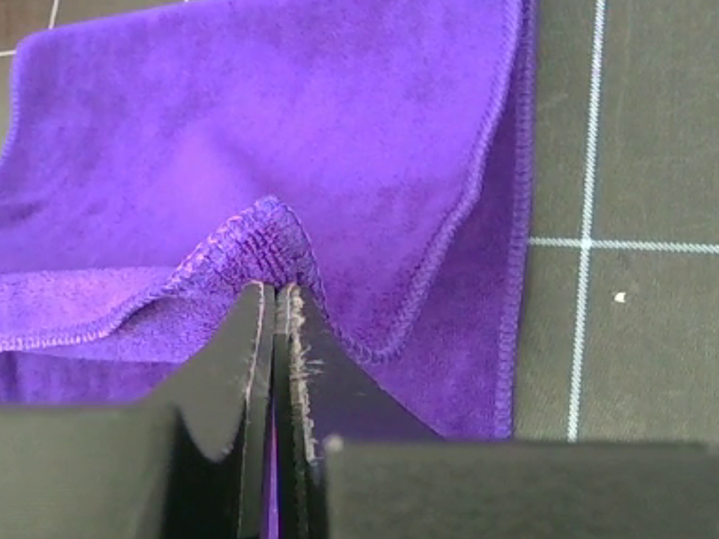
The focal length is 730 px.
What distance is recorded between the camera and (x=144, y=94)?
0.371 meters

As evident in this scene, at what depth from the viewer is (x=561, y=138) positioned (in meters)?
0.296

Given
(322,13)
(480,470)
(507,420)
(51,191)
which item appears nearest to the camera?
(480,470)

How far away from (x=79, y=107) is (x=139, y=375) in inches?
6.04

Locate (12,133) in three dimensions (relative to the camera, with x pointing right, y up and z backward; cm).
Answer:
(-19.9, 7.8, -39.8)

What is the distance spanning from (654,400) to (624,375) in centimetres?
1.2

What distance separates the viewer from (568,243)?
0.289 metres

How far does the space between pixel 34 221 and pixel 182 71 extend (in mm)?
109

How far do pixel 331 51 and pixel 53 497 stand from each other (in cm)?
31.9

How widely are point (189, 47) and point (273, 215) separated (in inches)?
9.58

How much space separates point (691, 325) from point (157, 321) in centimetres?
18.8

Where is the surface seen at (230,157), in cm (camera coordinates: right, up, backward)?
(-6.1, 5.3, -33.9)

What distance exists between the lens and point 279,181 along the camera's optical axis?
1.075 feet

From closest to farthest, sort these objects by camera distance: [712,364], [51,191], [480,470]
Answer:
[480,470]
[712,364]
[51,191]

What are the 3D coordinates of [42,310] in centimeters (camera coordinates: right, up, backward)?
(-10.2, -1.3, -22.9)

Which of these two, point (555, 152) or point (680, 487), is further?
point (555, 152)

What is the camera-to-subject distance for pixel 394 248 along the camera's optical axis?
301 mm

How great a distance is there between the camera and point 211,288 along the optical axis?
0.509 feet

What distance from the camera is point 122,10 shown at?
403mm

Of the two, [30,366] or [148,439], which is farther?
[30,366]

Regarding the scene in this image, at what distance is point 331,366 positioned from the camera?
0.101m

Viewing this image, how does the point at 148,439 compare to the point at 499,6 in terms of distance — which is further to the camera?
the point at 499,6

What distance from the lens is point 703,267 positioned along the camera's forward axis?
270mm
